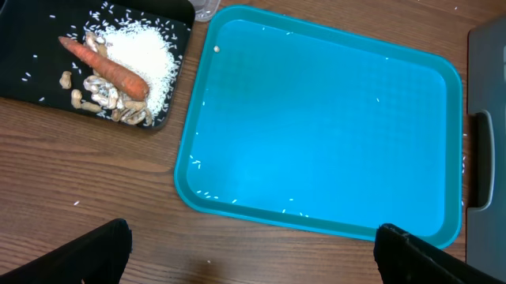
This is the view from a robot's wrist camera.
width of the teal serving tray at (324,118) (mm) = 416
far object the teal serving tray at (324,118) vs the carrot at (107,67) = teal serving tray
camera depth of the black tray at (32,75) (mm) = 333
